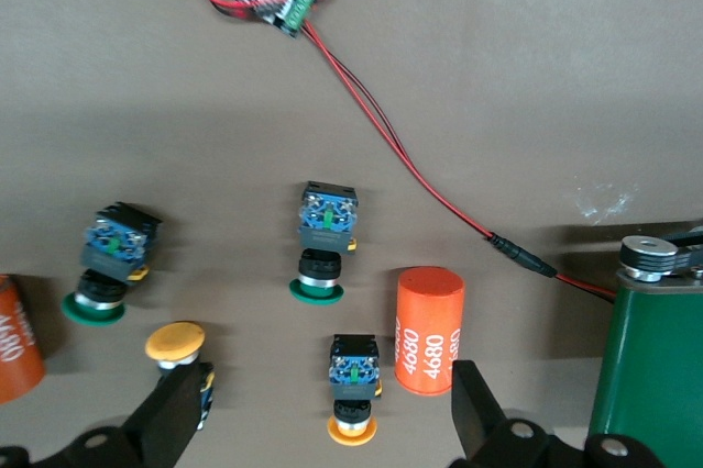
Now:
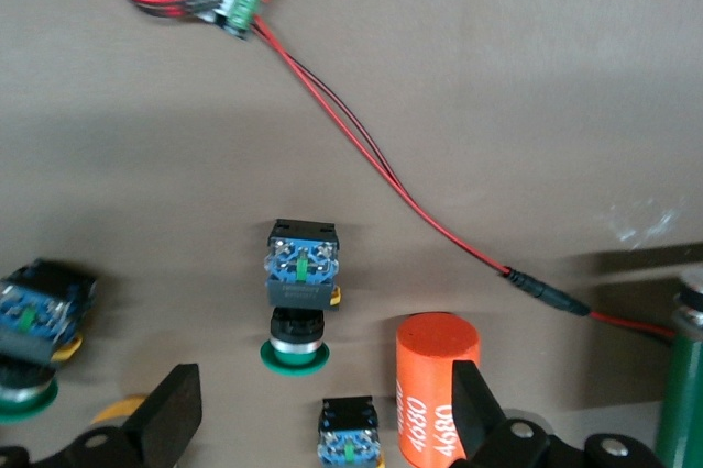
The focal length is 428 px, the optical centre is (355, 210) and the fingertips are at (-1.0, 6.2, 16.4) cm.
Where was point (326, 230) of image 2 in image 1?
[348, 191]
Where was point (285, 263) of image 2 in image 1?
[315, 214]
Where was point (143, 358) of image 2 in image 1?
[192, 289]
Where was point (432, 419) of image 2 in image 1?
[423, 346]
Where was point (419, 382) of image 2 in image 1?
[414, 316]
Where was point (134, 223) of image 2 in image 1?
[196, 178]
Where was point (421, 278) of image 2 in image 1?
[421, 237]
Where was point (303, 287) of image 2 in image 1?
[327, 233]
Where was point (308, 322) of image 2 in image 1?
[329, 262]
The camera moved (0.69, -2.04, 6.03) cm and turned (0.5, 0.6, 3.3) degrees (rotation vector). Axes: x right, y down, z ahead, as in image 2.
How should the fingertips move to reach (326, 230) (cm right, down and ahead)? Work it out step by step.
Match in image 1: (348, 191)
Lens distortion: small
Corrected for the turn = (348, 191) rotated by (-0.5, -0.6, -3.3) degrees = (343, 195)
Shift in y = 195 - 230 = -35 px
Pixels from centre = 195 - 210 = -15 px
Depth = (focal length * move down - pixels from centre * move ahead) / shift = (428 * (-2.04) - (-15) * 6.03) / (-35) = (-873.12 - (-90.45)) / (-35) = -782.67 / (-35) = 22.4 cm
Right of the camera = (x - centre x) * depth / focal length = (326 - 355) * 22.4 / 428 = -1.5 cm
Down from the camera = (y - centre y) * depth / focal length = (230 - 210) * 22.4 / 428 = 1.0 cm
Offset = (right, down, depth) - fingertips = (-1.5, 1.0, 22.4) - (-1.0, 6.2, 16.4) = (-0.5, -5.2, 6.0) cm
Between the fingers? no
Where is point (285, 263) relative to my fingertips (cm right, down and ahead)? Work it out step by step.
Match in image 1: (315, 214)
Lens distortion: small
Corrected for the turn = (315, 214) rotated by (-0.5, -0.6, -3.3) degrees = (311, 220)
Shift in y = 220 - 263 = -43 px
Pixels from centre = 220 - 210 = 10 px
Depth = (focal length * move down - pixels from centre * move ahead) / shift = (428 * (-2.04) - 10 * 6.03) / (-43) = (-873.12 - 60.3) / (-43) = -933.42 / (-43) = 21.7 cm
Right of the camera = (x - centre x) * depth / focal length = (285 - 355) * 21.7 / 428 = -3.5 cm
Down from the camera = (y - centre y) * depth / focal length = (263 - 210) * 21.7 / 428 = 2.7 cm
Offset = (right, down, depth) - fingertips = (-3.5, 2.7, 21.7) - (-1.0, 6.2, 16.4) = (-2.5, -3.5, 5.3) cm
Between the fingers? no
